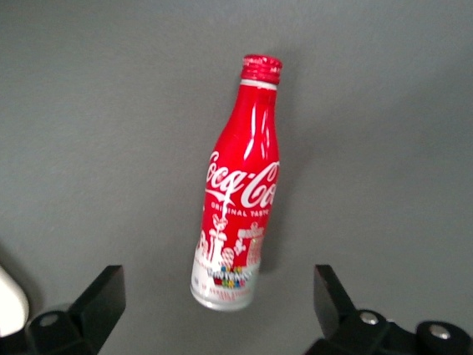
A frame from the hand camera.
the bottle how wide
1.9 inches.
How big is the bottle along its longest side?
6.9 inches.
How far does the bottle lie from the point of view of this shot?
8.3 inches.
